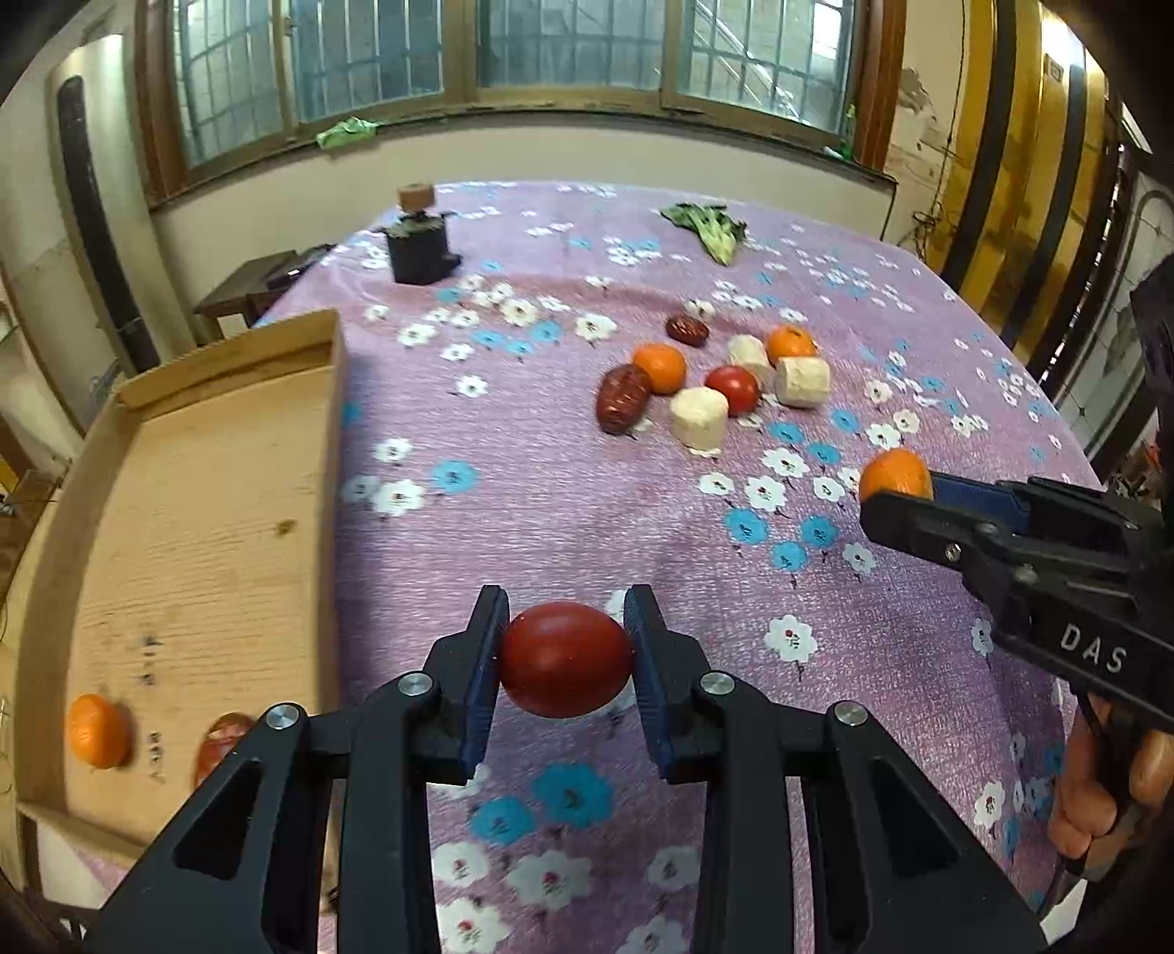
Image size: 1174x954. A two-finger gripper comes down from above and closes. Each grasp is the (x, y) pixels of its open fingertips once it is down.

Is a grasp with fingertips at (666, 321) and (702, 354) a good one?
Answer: Yes

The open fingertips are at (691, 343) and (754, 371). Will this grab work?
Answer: No

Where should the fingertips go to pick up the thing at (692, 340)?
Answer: [[656, 324], [715, 349]]

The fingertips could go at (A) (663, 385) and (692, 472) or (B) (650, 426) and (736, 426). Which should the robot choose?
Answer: B

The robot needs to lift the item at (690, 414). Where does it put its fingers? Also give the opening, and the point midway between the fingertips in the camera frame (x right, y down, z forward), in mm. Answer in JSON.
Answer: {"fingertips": [[656, 429], [729, 423]], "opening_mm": 45, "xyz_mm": [71, -31, 239]}

